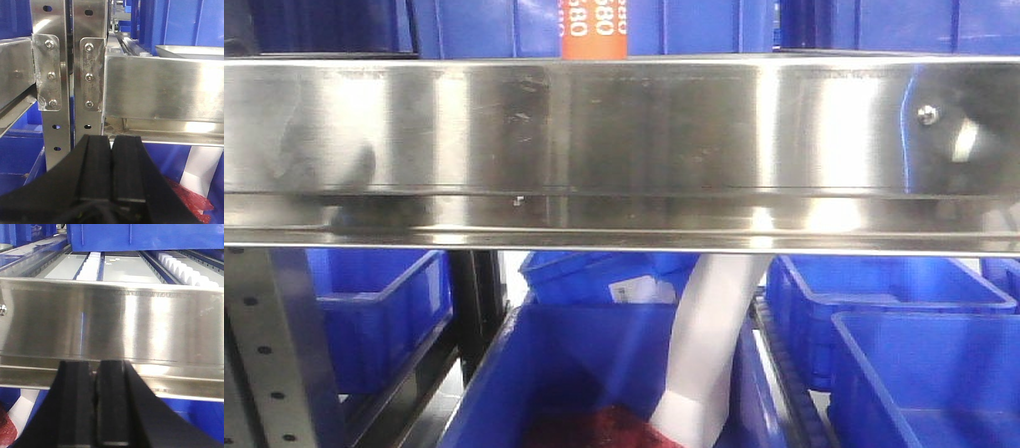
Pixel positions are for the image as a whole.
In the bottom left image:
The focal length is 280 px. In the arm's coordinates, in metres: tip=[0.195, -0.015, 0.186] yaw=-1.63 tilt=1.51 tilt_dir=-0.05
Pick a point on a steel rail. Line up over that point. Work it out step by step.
Steel rail: pixel (91, 324)
Going straight down, the gripper lands at: (91, 372)
Error right in the image ≈ 0.001 m
Error up in the image ≈ 0.091 m
Image right, in the arm's axes = (cos(yaw), sin(yaw)) = (cos(-1.63), sin(-1.63)) = (-0.059, -0.998)
Image up, in the arm's axes = (-sin(yaw), cos(yaw)) = (0.998, -0.059)
Move = error right × image right + error up × image up = 0.001 × (-0.059, -0.998) + 0.091 × (0.998, -0.059) = (0.091, -0.006) m
Goal = tip + move = (0.195, -0.015) + (0.091, -0.006) = (0.286, -0.021) m
Length of the move = √(0.091² + (-0.006)²) = 0.091 m
Lined up already (within 0.02 m)? 0.091 ≥ 0.02, so no
